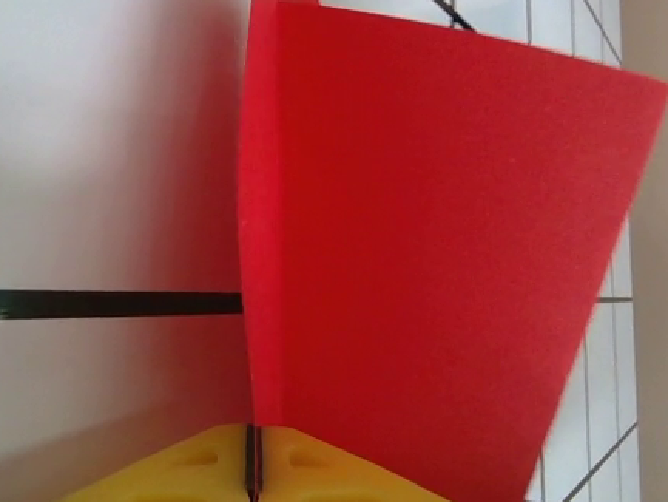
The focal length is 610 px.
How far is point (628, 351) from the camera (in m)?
0.480
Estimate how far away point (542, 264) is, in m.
0.099
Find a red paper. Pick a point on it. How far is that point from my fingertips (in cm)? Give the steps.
Where the fingertips would meet: at (254, 457), depth ≈ 9.4 cm
Red paper: at (438, 178), depth ≈ 9.8 cm
Ahead = object depth - fingertip depth = 9.8 - 9.4 = 0.4 cm
Right of the fingertips ≈ 3.0 cm
Down from the fingertips ≈ -4.3 cm
Straight-line distance = √(ahead² + right² + down²) = √(0.4² + 3.0² + (-4.3)²) = 5.3 cm
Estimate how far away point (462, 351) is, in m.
0.103
